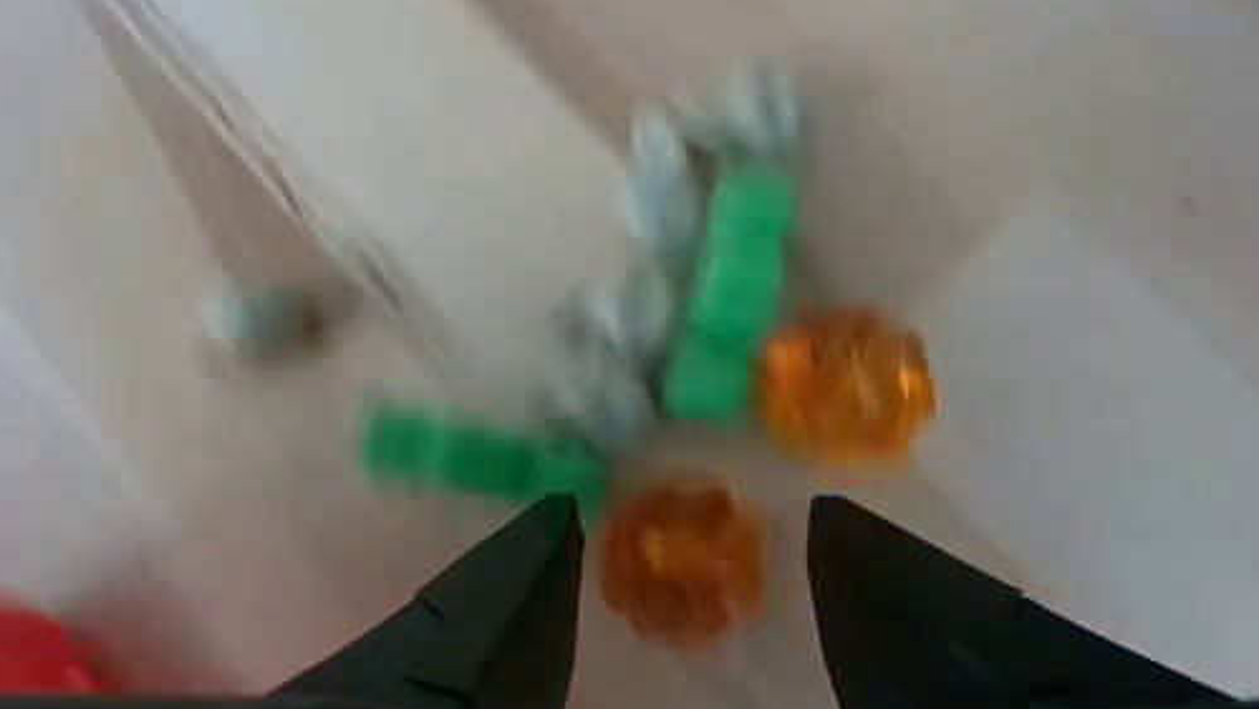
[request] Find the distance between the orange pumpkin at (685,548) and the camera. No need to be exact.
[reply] 0.11 meters
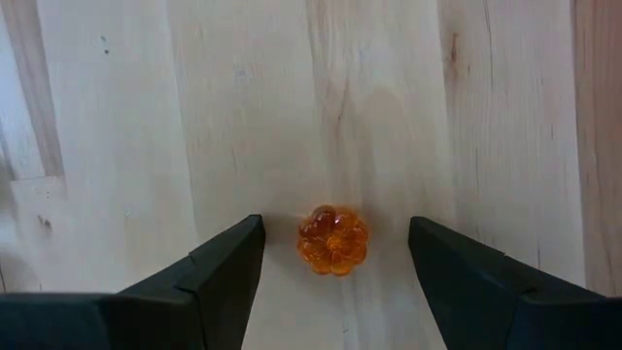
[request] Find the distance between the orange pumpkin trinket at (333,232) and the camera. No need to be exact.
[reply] 0.10 meters
